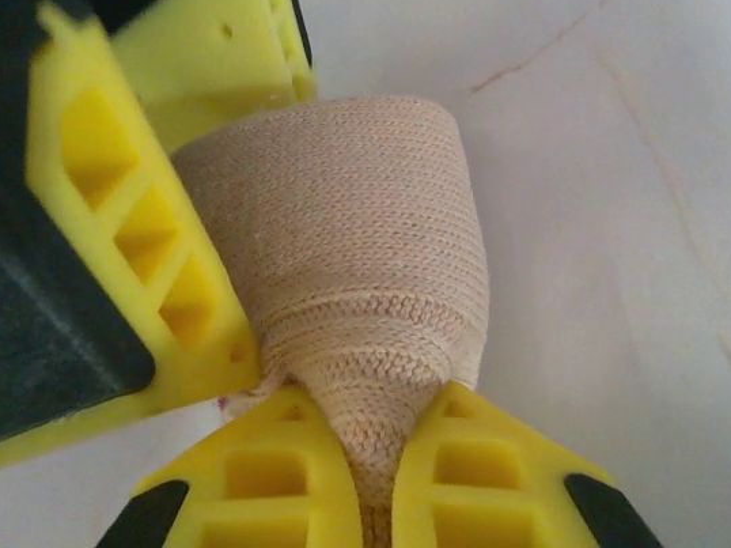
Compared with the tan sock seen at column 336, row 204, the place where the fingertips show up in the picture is lower.
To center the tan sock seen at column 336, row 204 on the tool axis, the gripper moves 7 millimetres left and 36 millimetres up.
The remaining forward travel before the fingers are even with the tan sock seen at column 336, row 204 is 11 millimetres.
